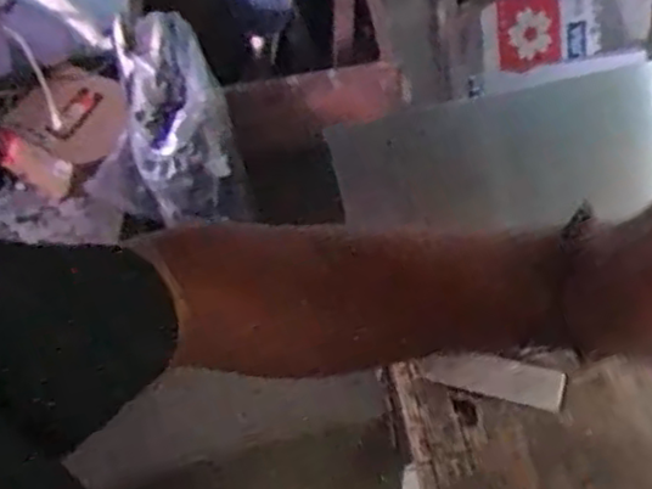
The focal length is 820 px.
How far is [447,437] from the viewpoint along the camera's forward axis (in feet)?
2.547

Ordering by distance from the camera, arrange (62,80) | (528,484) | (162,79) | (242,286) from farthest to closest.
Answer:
(62,80), (162,79), (528,484), (242,286)

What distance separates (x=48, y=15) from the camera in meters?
1.327

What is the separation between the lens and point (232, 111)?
1.443 meters

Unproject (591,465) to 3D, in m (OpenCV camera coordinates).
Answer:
(0.244, 0.203, 0.742)

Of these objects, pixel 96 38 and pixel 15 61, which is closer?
pixel 96 38

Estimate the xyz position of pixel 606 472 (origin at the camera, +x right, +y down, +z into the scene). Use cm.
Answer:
(25.5, 20.7, 73.5)

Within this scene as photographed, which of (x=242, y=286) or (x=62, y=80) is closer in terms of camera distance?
(x=242, y=286)

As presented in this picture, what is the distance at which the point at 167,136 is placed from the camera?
4.191 ft

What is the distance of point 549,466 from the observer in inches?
29.46

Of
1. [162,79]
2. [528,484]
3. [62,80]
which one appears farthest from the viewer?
[62,80]

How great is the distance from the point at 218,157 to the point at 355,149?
41.4 centimetres

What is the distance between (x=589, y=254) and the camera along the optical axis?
0.329m

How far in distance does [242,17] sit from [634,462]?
1.088 meters

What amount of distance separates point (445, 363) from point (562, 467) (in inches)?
5.79

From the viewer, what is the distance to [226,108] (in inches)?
55.77

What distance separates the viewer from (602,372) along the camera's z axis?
0.792m

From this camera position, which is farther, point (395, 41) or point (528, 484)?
point (395, 41)

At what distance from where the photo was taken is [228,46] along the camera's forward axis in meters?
1.561

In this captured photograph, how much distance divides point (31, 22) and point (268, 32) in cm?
41.5

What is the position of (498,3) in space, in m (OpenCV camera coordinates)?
(0.356, -0.500, 1.684)

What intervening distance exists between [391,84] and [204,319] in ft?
3.434

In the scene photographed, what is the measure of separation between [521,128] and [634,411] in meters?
0.387
